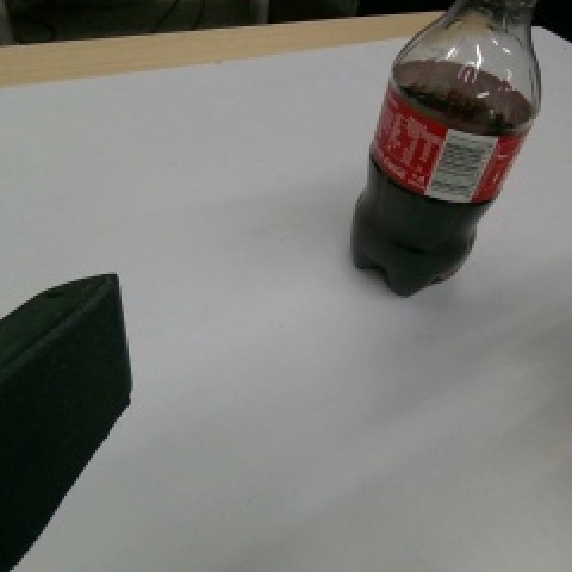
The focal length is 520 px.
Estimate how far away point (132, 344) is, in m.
0.221
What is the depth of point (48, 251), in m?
0.246
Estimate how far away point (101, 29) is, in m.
1.626
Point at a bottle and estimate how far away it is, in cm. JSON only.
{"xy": [461, 108], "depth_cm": 19.2}
